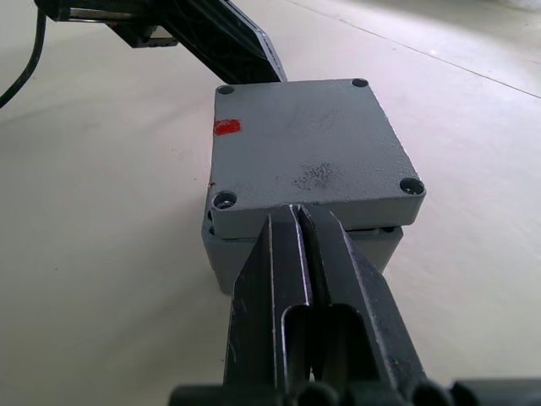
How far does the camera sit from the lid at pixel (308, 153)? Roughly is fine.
Roughly 12 centimetres.
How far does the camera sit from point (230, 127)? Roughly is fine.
Roughly 13 centimetres.
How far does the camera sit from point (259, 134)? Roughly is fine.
Roughly 13 centimetres.
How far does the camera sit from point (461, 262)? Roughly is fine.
Roughly 17 centimetres.
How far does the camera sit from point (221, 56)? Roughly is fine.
Roughly 15 centimetres.
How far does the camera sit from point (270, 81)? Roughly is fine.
Roughly 16 centimetres.
